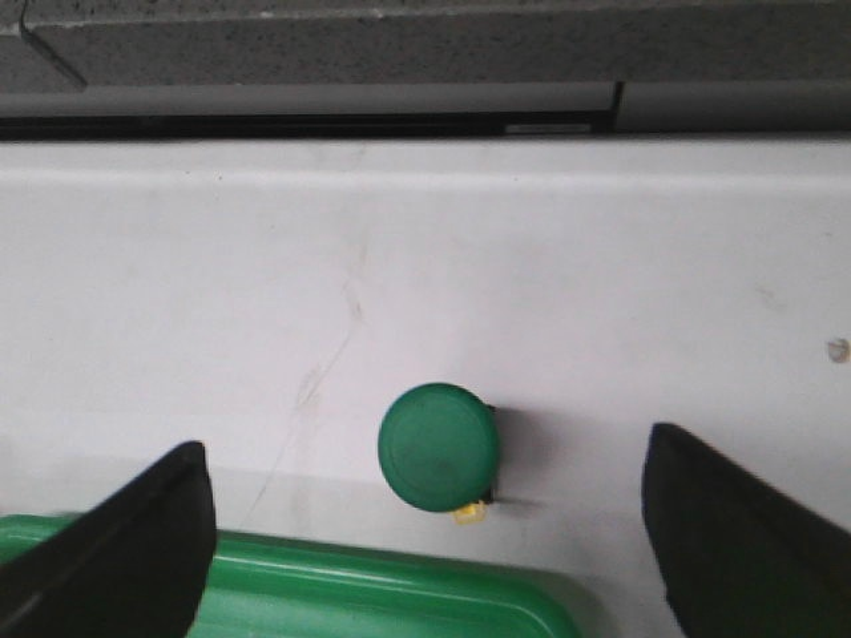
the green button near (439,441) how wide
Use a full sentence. From the image, the width of the green button near (439,441) is estimated at 36 mm.
